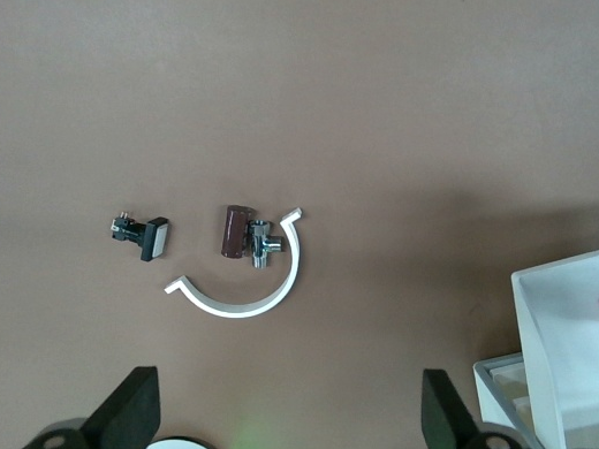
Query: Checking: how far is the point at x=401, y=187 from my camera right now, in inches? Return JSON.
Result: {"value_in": 21.7}
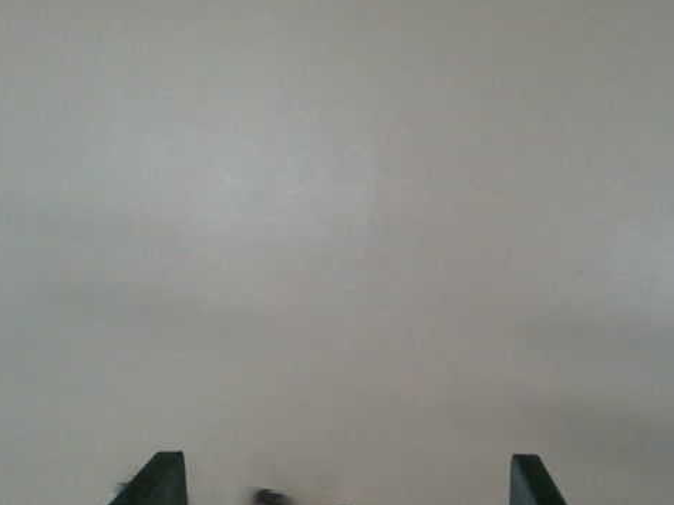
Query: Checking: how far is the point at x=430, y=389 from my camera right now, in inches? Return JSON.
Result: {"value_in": 19.5}
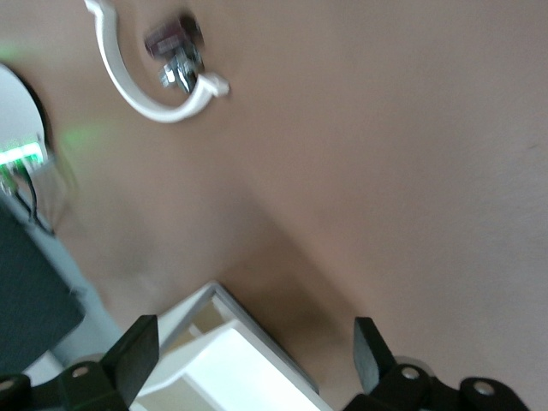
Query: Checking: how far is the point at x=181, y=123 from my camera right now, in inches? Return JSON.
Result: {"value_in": 17.2}
